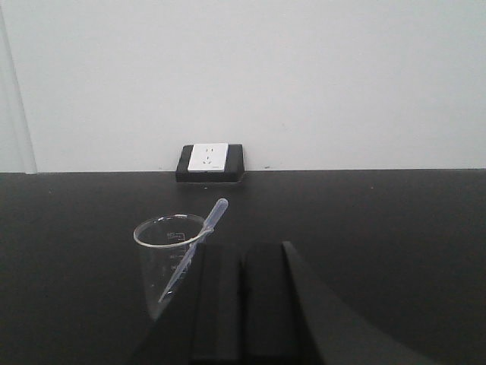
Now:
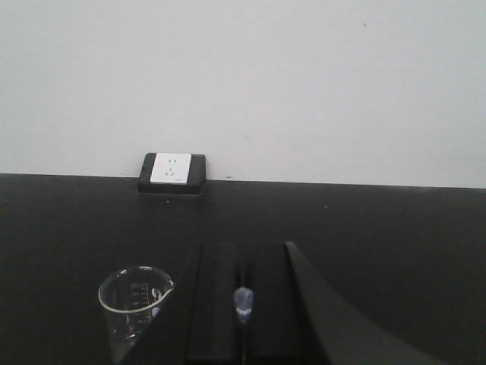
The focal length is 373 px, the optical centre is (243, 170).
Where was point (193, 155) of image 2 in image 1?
[230, 144]
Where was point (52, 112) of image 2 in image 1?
[94, 109]
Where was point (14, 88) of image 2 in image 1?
[60, 87]
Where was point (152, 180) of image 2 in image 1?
[189, 169]
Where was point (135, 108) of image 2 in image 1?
[172, 100]
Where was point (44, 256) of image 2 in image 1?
[84, 232]
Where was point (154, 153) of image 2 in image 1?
[191, 145]
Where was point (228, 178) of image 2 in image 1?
[267, 168]
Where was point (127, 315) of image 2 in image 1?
[163, 250]
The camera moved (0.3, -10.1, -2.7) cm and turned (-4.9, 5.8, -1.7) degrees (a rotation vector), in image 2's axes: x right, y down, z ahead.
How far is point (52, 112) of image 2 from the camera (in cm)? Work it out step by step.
In image 1: (94, 109)
Lens distortion: small
With the camera's turn undone = (94, 109) rotated by (4.9, -5.8, 1.7) degrees = (47, 67)
Parallax in y = 67 - 112 = -45 px
Pixels from centre = 67 - 170 = -103 px
Depth = (focal length * move down - pixels from centre * move ahead) / parallax = (373 * (-10.1) - (-103) * (-2.7)) / (-45) = (-3767.3 - 278.1) / (-45) = -4045.4 / (-45) = 89.9 cm
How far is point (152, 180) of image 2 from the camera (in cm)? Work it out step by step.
In image 1: (189, 169)
Lens distortion: small
With the camera's turn undone = (189, 169) rotated by (4.9, -5.8, 1.7) degrees = (150, 134)
Parallax in y = 134 - 180 = -46 px
Pixels from centre = 134 - 170 = -36 px
Depth = (focal length * move down - pixels from centre * move ahead) / parallax = (373 * (-10.1) - (-36) * (-2.7)) / (-46) = (-3767.3 - 97.2) / (-46) = -3864.5 / (-46) = 84.0 cm
